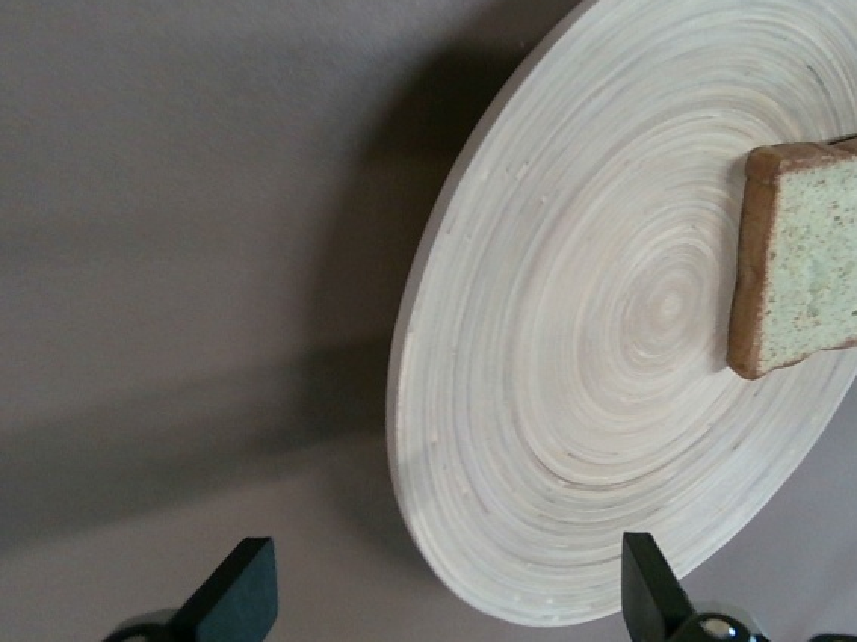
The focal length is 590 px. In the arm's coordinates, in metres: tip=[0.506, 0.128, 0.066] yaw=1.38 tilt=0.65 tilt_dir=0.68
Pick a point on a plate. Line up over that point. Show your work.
Plate: pixel (605, 381)
Going straight down, the gripper lands at: (410, 486)
Offset right in the picture ~ 0.110 m
Offset up in the picture ~ -0.017 m, ignoring height (the point only appears above the landing spot because of the viewpoint)
Picture right, in the arm's axes = (cos(yaw), sin(yaw)) = (cos(1.38), sin(1.38)) = (0.190, 0.982)
Picture up, in the arm's axes = (-sin(yaw), cos(yaw)) = (-0.982, 0.190)
Move = offset right * picture right + offset up * picture up = 0.110 * (0.190, 0.982) + (-0.017) * (-0.982, 0.190) = (0.038, 0.105) m
Target = tip + move = (0.506, 0.128) + (0.038, 0.105) = (0.544, 0.233) m
Distance to move = sqrt(0.038**2 + 0.105**2) = 0.112 m
Lined up to begin with (within 0.02 m)? 0.112 >= 0.02, so no
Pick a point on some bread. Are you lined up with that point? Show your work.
Bread: pixel (854, 251)
Going straight down, the gripper lands at: (410, 486)
Offset right in the picture ~ 0.231 m
Offset up in the picture ~ 0.030 m
Picture right, in the arm's axes = (cos(yaw), sin(yaw)) = (cos(1.38), sin(1.38)) = (0.190, 0.982)
Picture up, in the arm's axes = (-sin(yaw), cos(yaw)) = (-0.982, 0.190)
Move = offset right * picture right + offset up * picture up = 0.231 * (0.190, 0.982) + 0.030 * (-0.982, 0.190) = (0.014, 0.233) m
Target = tip + move = (0.506, 0.128) + (0.014, 0.233) = (0.520, 0.361) m
Distance to move = sqrt(0.014**2 + 0.233**2) = 0.233 m
Lined up (within 0.02 m)? 0.233 >= 0.02, so no
